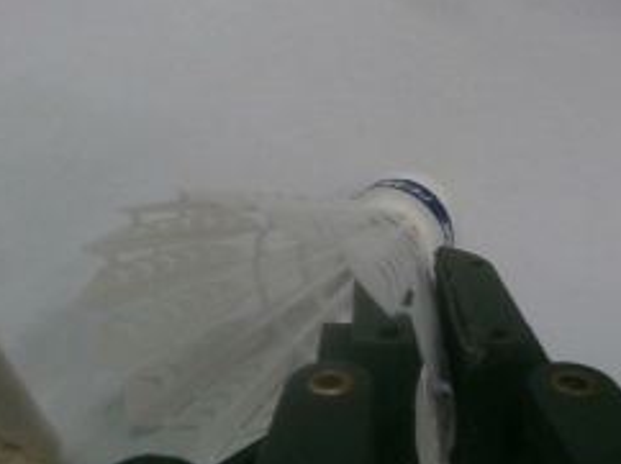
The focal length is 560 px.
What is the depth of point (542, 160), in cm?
19.0
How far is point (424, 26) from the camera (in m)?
0.219
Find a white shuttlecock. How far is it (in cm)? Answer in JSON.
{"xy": [219, 288], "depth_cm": 11.5}
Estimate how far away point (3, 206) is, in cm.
12.7
